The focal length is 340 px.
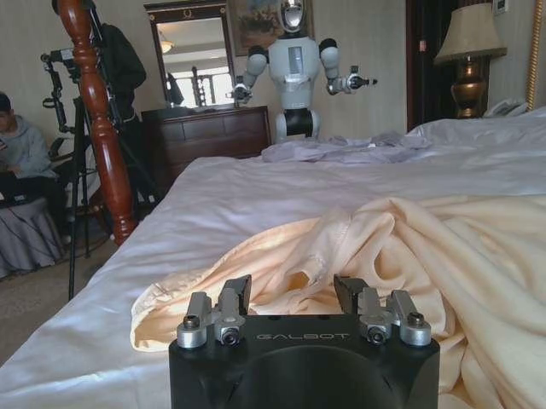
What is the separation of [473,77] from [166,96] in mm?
2612

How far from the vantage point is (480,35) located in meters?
2.143

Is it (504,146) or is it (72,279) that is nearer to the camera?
(504,146)

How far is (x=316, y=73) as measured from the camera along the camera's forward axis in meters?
1.906

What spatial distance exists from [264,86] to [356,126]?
3.541ft

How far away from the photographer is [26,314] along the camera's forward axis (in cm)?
164.8

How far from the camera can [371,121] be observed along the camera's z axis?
365.2cm

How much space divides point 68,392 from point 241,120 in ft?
9.690

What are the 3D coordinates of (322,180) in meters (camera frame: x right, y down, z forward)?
(0.121, -0.071, 0.851)

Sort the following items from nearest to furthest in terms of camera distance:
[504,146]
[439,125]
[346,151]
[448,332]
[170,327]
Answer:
[448,332] → [170,327] → [504,146] → [346,151] → [439,125]

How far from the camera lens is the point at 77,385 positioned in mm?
244

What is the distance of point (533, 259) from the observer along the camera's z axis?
240 mm

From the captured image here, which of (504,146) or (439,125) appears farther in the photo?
(439,125)

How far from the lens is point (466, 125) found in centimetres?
133.9

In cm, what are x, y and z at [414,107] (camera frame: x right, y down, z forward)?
(148.2, -107.2, 356.2)

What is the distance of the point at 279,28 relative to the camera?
3303 mm

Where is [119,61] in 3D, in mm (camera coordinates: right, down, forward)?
(-1022, -966, 2195)

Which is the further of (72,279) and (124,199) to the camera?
(72,279)

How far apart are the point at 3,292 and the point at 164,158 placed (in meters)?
1.529

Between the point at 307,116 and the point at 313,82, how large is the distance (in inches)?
7.72

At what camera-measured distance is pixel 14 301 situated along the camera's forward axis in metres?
1.807

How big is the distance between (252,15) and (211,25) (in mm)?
418

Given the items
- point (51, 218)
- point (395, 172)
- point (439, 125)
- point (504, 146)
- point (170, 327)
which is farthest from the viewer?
point (51, 218)
